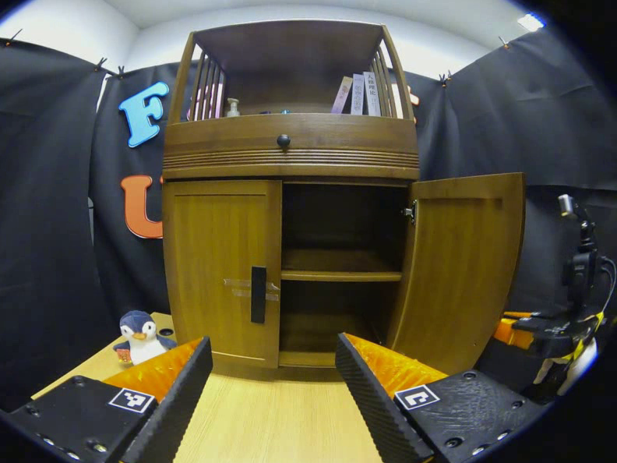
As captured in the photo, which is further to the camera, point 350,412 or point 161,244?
point 161,244

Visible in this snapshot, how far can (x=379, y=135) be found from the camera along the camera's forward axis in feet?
1.466

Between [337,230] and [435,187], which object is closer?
[435,187]

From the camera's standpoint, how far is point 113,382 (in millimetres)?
65

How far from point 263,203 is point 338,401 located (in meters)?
0.566

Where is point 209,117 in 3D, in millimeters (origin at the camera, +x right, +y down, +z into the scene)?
(-290, -395, 638)

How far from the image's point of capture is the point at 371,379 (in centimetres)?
9.5

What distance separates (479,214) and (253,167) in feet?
1.304

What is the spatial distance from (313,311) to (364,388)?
31.61 inches

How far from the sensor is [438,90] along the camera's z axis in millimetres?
904

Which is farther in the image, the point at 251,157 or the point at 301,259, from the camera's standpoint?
the point at 301,259

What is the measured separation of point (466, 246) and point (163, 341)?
0.742m

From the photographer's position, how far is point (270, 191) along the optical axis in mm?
465

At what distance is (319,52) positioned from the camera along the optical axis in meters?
0.587

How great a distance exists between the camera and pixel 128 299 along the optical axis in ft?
2.800

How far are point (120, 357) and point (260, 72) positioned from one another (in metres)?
1.117

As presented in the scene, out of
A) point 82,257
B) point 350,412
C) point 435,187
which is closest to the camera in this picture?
point 435,187

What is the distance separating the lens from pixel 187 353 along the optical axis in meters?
0.112

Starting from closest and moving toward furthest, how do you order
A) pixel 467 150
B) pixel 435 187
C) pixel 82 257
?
pixel 435 187 → pixel 82 257 → pixel 467 150

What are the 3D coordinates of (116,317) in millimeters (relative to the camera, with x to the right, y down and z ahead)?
(-858, 456, 822)

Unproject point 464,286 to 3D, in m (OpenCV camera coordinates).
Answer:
(0.230, 0.089, 0.304)

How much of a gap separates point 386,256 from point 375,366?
563mm

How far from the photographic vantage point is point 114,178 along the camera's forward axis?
2.538ft
